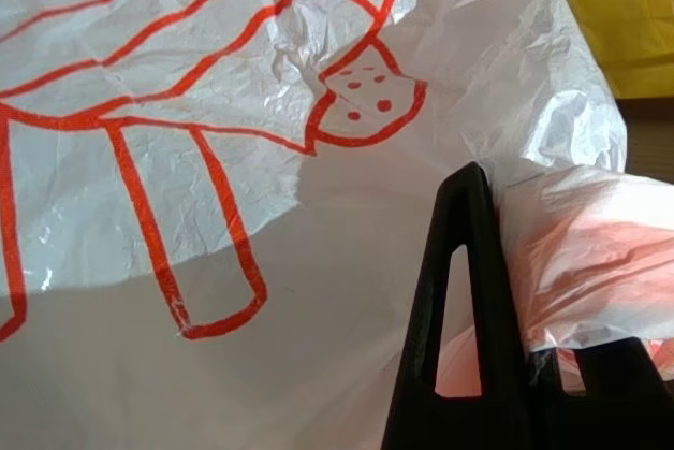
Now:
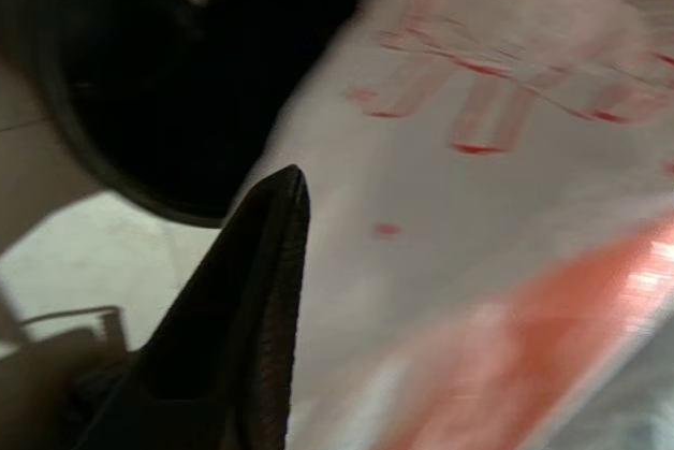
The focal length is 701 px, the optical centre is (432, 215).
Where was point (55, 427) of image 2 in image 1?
out of view
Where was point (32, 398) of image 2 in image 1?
out of view
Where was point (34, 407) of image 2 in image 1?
out of view
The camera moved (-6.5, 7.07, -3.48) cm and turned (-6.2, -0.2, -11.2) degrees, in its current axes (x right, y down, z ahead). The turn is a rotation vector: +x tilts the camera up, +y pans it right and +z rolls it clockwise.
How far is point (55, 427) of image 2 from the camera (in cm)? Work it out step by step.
Match in image 1: out of view, so can't triangulate
Depth ≈ 70.9 cm
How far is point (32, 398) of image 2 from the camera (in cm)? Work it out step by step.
Match in image 1: out of view, so can't triangulate
Depth ≈ 68.3 cm
